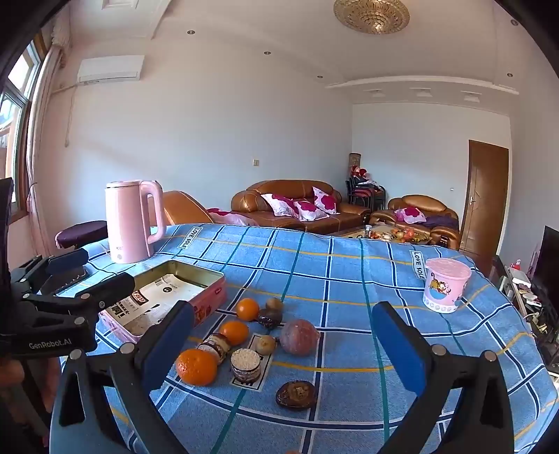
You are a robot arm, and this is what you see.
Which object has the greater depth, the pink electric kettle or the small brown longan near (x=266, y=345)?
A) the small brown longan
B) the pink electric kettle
B
